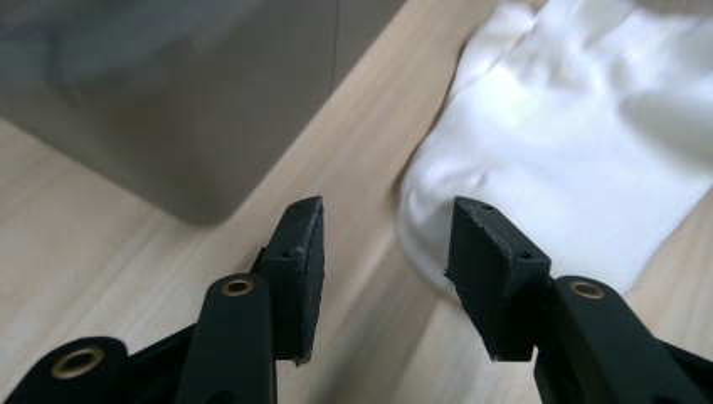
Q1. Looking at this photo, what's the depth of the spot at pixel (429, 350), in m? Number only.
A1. 0.111

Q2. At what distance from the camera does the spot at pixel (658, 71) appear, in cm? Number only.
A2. 15.5

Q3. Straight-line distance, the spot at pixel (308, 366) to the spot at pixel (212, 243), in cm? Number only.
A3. 5.0

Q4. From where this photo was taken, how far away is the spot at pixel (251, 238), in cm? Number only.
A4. 12.2

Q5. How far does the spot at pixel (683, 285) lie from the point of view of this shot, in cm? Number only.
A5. 12.5

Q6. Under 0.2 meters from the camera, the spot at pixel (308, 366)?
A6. Yes.

